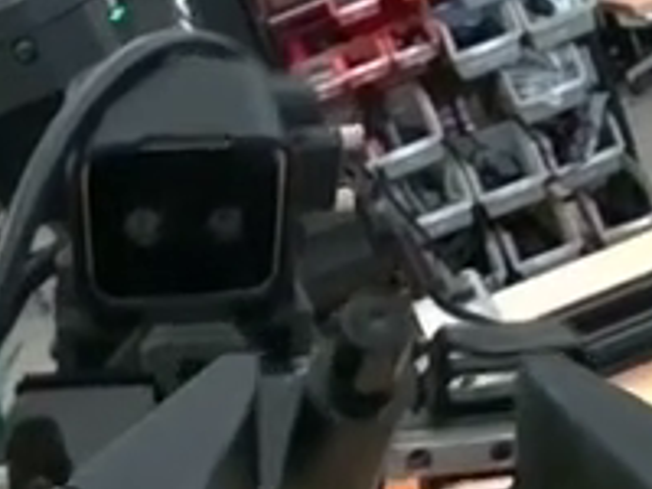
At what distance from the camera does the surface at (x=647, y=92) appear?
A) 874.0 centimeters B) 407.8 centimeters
B) 407.8 centimeters

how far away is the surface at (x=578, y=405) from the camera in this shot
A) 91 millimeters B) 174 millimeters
A) 91 millimeters

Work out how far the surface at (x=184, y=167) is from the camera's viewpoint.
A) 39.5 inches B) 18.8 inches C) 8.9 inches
C) 8.9 inches

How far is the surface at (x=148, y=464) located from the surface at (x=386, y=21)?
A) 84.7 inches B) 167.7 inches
A) 84.7 inches

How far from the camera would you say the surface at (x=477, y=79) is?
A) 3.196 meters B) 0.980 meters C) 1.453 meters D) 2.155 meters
D) 2.155 meters

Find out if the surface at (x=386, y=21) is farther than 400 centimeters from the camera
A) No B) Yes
A) No

